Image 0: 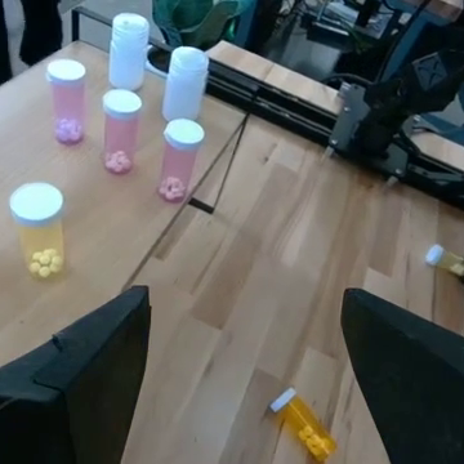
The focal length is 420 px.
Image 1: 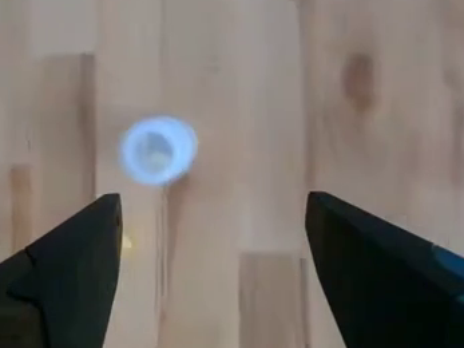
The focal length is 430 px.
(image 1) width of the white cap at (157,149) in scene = 46 millimetres
